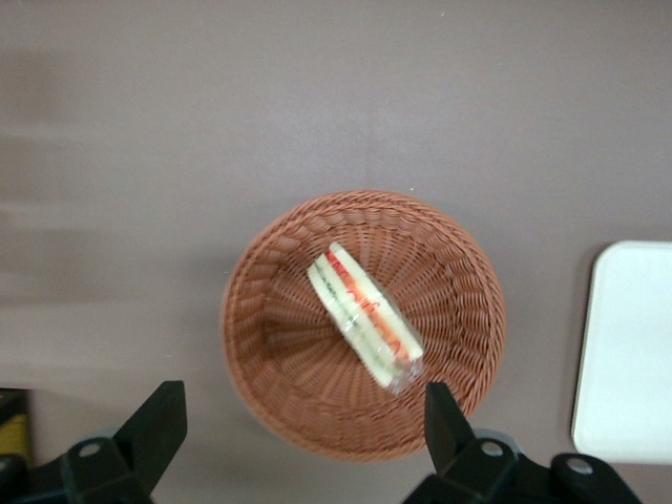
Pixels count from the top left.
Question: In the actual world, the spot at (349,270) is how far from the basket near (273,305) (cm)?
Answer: 10.9 cm.

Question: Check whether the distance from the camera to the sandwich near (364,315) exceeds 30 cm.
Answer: Yep.

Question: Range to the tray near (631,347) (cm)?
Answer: 47.4 cm.

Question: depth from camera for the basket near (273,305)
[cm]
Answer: 46.0 cm.

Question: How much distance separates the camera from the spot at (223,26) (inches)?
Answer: 16.7 in.

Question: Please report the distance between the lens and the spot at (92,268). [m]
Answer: 0.465 m.

